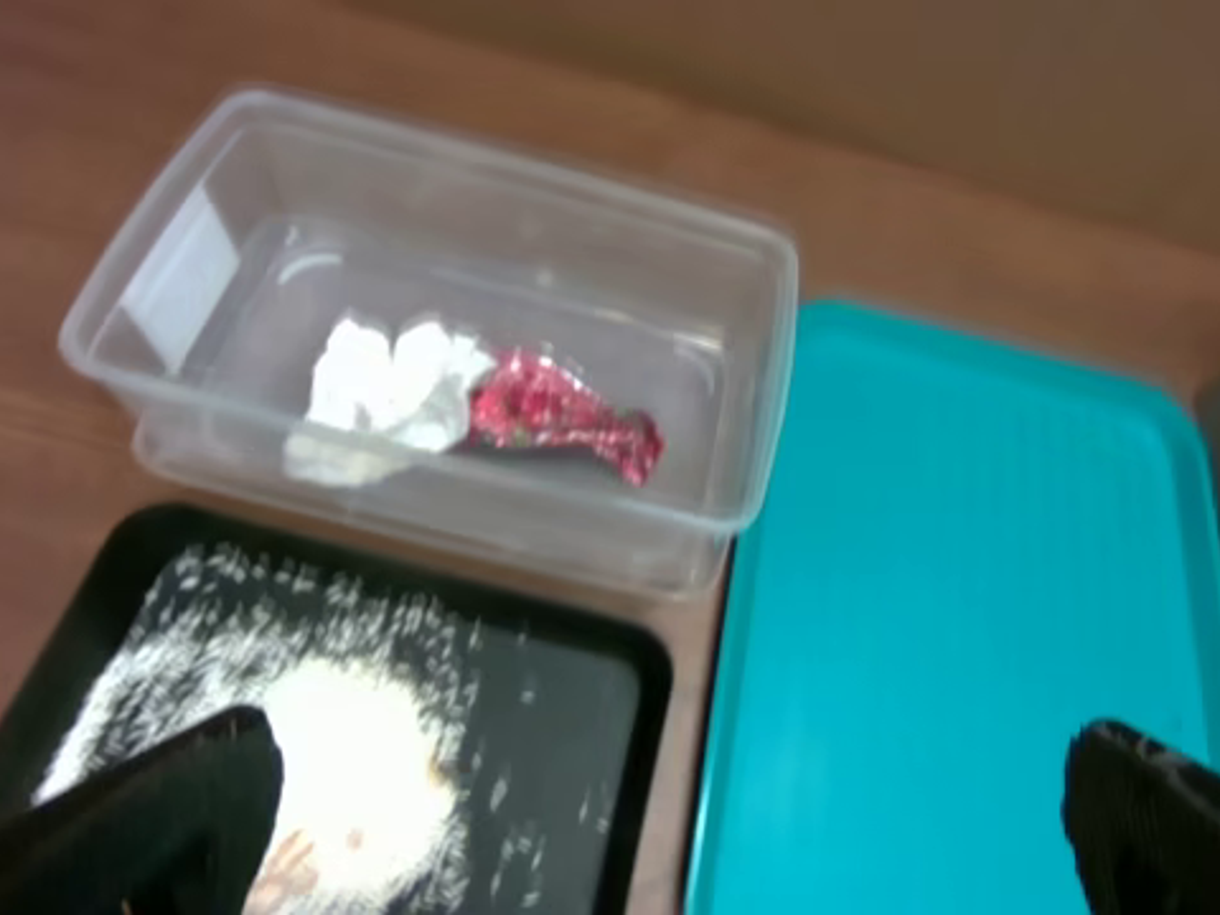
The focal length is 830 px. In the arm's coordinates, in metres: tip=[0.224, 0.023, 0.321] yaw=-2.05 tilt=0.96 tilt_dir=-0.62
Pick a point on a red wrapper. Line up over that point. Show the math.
Red wrapper: pixel (535, 407)
Going straight down, the gripper lands at: (535, 859)
Offset right in the image ≈ -0.021 m
Offset up in the image ≈ 0.223 m
Image right, in the arm's axes = (cos(yaw), sin(yaw)) = (cos(-2.05), sin(-2.05)) = (-0.461, -0.887)
Image up, in the arm's axes = (-sin(yaw), cos(yaw)) = (0.887, -0.461)
Move = offset right × image right + offset up × image up = -0.021 × (-0.461, -0.887) + 0.223 × (0.887, -0.461) = (0.207, -0.084) m
Goal = tip + move = (0.224, 0.023) + (0.207, -0.084) = (0.431, -0.061) m
Distance to move = √(0.207² + (-0.084)²) = 0.223 m
Already lined up (within 0.02 m)? 0.223 ≥ 0.02, so no
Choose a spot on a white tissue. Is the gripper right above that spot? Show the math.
White tissue: pixel (395, 390)
Going straight down, the gripper lands at: (535, 859)
Offset right in the image ≈ -0.094 m
Offset up in the image ≈ 0.219 m
Image right, in the arm's axes = (cos(yaw), sin(yaw)) = (cos(-2.05), sin(-2.05)) = (-0.461, -0.887)
Image up, in the arm's axes = (-sin(yaw), cos(yaw)) = (0.887, -0.461)
Move = offset right × image right + offset up × image up = -0.094 × (-0.461, -0.887) + 0.219 × (0.887, -0.461) = (0.238, -0.018) m
Goal = tip + move = (0.224, 0.023) + (0.238, -0.018) = (0.462, 0.005) m
Distance to move = √(0.238² + (-0.018)²) = 0.239 m
Lined up (within 0.02 m)? 0.239 ≥ 0.02, so no
